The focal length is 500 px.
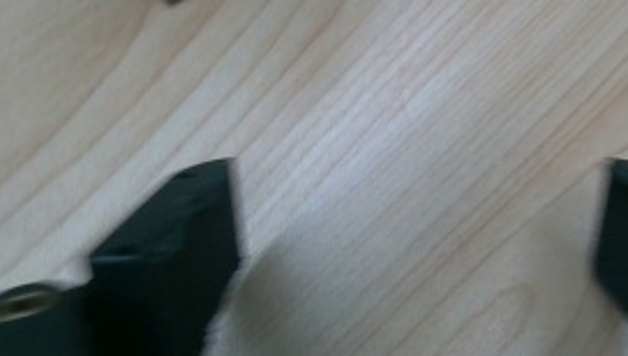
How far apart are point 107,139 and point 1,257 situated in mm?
35

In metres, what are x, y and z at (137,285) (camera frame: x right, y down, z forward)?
(-0.023, 0.014, 0.069)

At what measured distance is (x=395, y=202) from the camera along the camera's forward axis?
112 mm

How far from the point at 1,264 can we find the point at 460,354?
103mm

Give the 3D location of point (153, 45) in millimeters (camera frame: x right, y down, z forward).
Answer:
(-43, -36, 146)

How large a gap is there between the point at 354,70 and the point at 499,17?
1.68 inches

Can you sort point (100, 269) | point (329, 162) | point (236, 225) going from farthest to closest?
point (329, 162)
point (236, 225)
point (100, 269)

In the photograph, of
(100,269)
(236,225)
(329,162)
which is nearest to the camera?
(100,269)

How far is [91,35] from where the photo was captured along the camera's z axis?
0.151 meters

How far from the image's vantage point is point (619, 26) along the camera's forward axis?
12.5 cm

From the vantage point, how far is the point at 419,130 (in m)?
0.120

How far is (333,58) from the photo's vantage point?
0.134 meters

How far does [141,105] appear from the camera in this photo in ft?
0.448

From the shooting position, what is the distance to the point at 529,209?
0.106 metres

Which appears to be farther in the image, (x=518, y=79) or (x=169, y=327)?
(x=518, y=79)

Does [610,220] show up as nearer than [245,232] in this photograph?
Yes

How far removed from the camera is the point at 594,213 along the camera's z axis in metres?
0.103

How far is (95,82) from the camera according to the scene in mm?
142

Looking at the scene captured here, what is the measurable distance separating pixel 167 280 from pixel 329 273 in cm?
4.4

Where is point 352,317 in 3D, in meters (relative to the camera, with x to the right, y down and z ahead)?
(0.008, 0.029, 0.102)

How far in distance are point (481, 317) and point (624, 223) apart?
0.034 meters

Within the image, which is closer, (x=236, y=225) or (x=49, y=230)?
(x=236, y=225)
